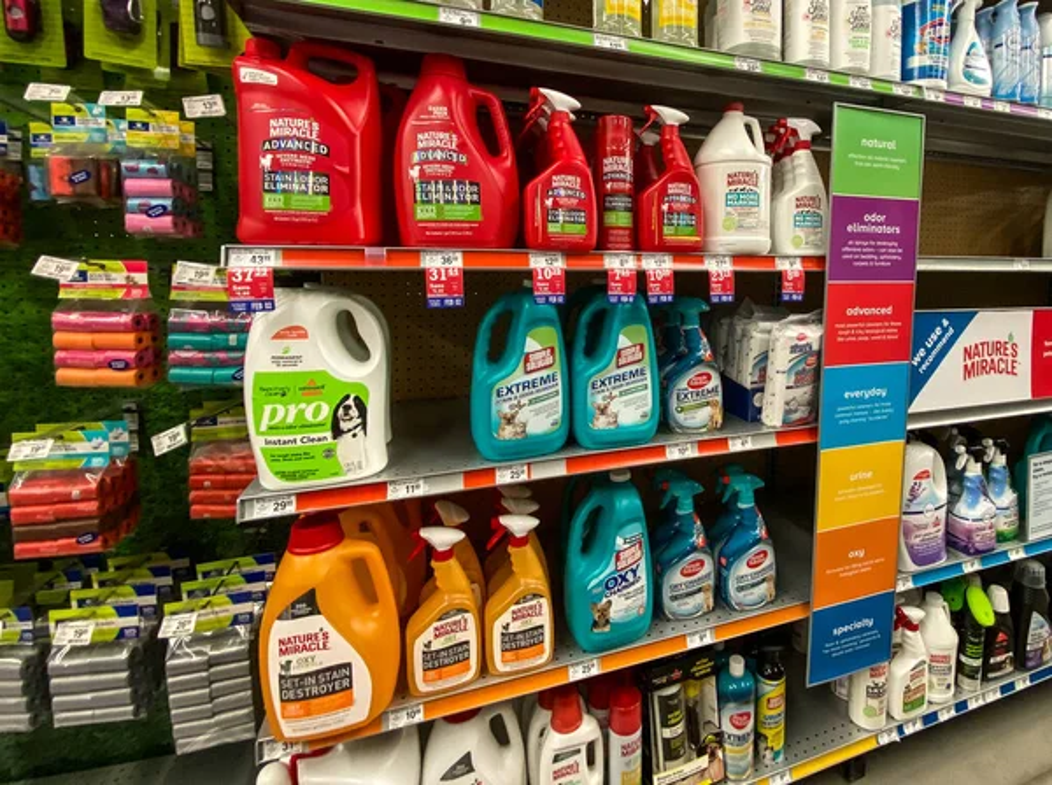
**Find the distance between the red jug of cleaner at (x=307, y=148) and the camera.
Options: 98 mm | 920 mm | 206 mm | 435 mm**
920 mm

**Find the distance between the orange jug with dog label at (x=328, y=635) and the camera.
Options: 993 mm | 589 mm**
993 mm

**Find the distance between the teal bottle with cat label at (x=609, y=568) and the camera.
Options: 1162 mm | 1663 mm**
1162 mm

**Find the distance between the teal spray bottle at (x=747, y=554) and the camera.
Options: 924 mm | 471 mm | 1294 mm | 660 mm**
1294 mm

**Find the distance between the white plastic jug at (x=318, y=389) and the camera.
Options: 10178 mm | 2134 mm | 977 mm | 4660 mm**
977 mm

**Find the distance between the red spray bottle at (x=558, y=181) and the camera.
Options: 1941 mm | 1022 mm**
1022 mm

